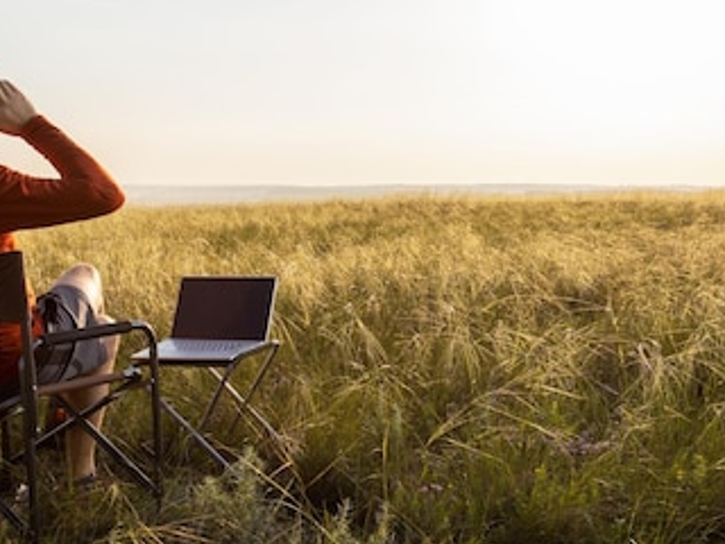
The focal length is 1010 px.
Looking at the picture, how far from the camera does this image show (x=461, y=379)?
4.46m

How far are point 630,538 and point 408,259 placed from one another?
15.1 feet

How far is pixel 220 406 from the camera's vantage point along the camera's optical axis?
4147 mm

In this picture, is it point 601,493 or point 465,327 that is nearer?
point 601,493

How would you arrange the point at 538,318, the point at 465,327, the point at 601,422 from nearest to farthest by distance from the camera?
the point at 601,422, the point at 465,327, the point at 538,318

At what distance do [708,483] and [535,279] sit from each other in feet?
10.9

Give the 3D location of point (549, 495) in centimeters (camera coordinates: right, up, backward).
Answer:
(56, -67, -317)

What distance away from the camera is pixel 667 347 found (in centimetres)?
512

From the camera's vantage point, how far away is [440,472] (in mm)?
3493

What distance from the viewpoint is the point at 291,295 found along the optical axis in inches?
239

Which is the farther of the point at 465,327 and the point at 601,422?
the point at 465,327

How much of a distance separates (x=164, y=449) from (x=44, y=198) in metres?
1.45

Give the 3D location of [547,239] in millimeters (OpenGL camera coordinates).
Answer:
(1673, 307, -9501)

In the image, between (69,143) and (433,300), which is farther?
(433,300)

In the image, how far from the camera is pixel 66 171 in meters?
2.80

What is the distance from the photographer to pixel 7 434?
358cm

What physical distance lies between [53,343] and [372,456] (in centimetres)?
133

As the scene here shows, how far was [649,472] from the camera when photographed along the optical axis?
3.40 m

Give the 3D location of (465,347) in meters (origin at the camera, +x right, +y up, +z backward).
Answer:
(0.44, -0.32, -4.46)

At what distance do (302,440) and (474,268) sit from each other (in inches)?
137

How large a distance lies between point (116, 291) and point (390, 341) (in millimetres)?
1960

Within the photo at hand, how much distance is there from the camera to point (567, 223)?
1417cm

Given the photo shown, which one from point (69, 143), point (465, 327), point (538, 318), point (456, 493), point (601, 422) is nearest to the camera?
point (69, 143)
